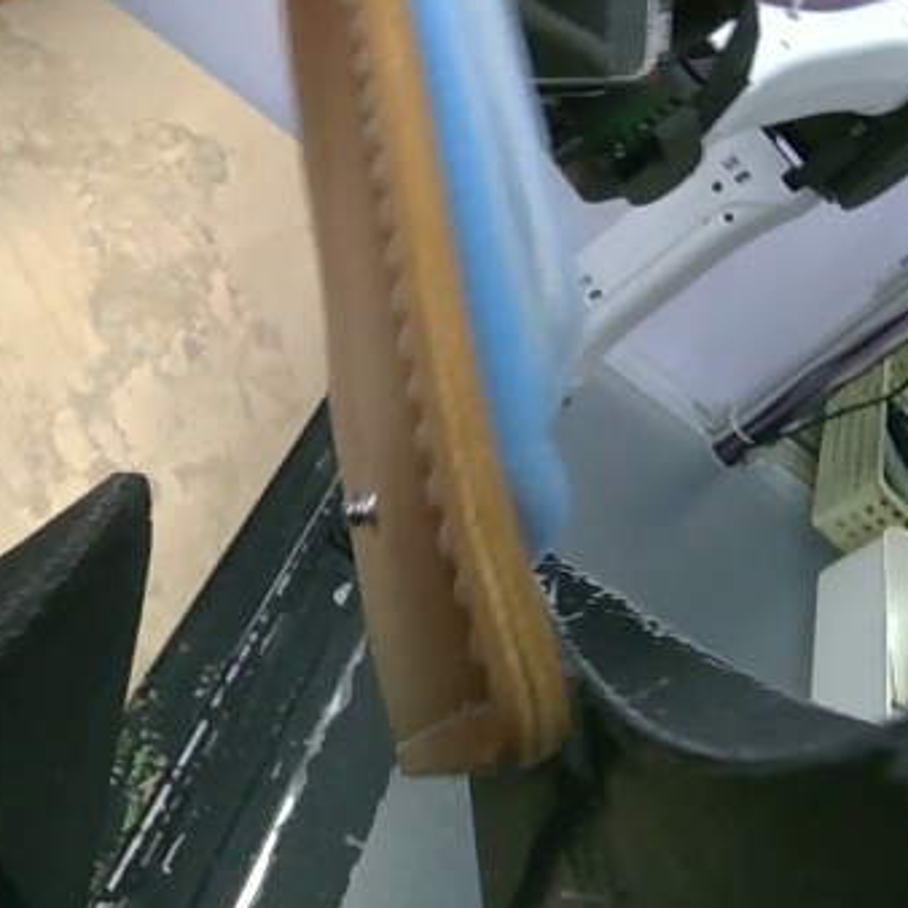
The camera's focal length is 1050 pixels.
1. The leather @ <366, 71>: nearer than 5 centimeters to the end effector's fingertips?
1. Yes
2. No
2
